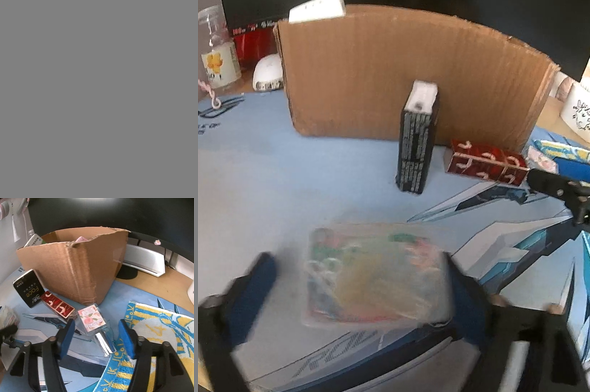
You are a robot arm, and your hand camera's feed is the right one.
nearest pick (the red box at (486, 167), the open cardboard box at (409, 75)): open cardboard box
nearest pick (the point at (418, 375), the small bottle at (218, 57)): point at (418, 375)
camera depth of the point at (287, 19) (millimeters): 192
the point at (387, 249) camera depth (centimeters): 13
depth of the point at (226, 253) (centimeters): 11
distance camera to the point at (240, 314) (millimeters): 62
